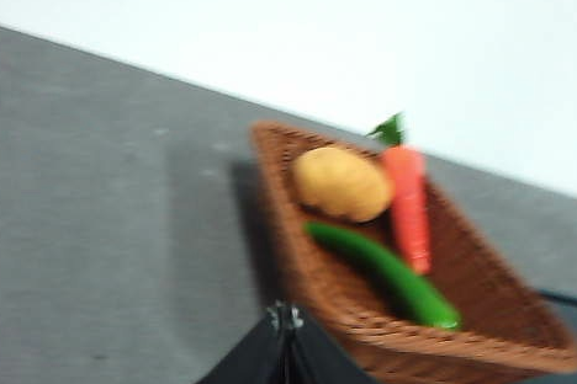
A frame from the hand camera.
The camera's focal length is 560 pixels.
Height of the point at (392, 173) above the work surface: 62 millimeters
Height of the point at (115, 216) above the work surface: 0 millimeters
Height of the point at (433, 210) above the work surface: 48 millimeters
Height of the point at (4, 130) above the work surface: 0 millimeters
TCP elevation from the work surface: 139 millimeters
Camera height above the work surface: 218 millimeters
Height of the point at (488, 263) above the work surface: 54 millimeters
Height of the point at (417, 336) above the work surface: 62 millimeters
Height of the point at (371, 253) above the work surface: 33 millimeters
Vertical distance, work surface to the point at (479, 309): 29 millimeters
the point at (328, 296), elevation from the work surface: 60 millimeters
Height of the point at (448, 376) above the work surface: 25 millimeters
